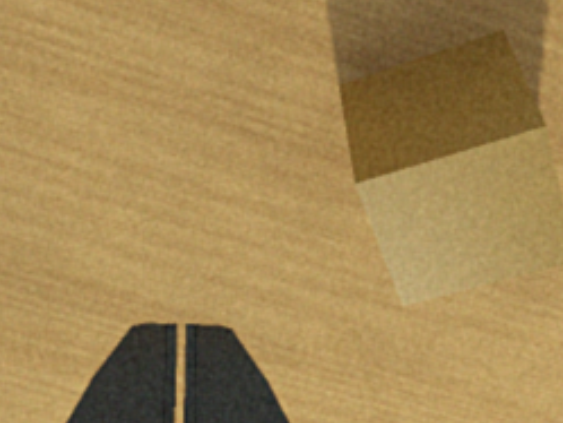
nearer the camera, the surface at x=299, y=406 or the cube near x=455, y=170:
The cube near x=455, y=170.
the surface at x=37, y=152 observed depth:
209 mm.
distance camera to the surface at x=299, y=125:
208 mm.
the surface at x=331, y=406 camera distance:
269 mm.
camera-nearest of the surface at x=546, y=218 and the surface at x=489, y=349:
The surface at x=546, y=218.
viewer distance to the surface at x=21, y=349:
249 mm.
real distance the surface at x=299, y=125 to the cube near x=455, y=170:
44 mm.
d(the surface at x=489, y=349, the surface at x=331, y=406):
46 mm.
